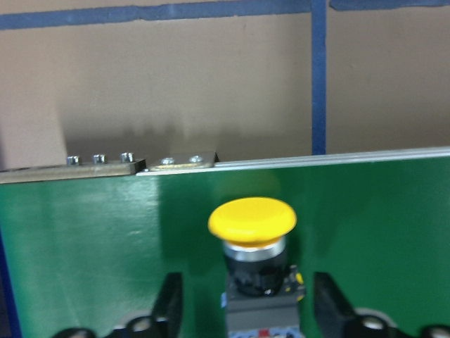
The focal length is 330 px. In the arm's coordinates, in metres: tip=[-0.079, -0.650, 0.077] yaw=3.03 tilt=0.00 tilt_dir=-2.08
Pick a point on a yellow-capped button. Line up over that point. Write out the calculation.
Yellow-capped button: pixel (250, 221)
Going straight down, the gripper lands at: (252, 287)
Gap right in the image ~ -0.001 m
Gap up in the image ~ 0.035 m
Image right, in the arm's axes = (cos(yaw), sin(yaw)) = (cos(3.03), sin(3.03)) = (-0.994, 0.111)
Image up, in the arm's axes = (-sin(yaw), cos(yaw)) = (-0.111, -0.994)
Move = gap right * image right + gap up * image up = -0.001 * (-0.994, 0.111) + 0.035 * (-0.111, -0.994) = (-0.003, -0.035) m
Goal = tip + move = (-0.079, -0.650) + (-0.003, -0.035) = (-0.082, -0.685) m
Length of the move = sqrt((-0.003)**2 + (-0.035)**2) = 0.035 m
Lined up to begin with (within 0.02 m)? 0.035 >= 0.02, so no
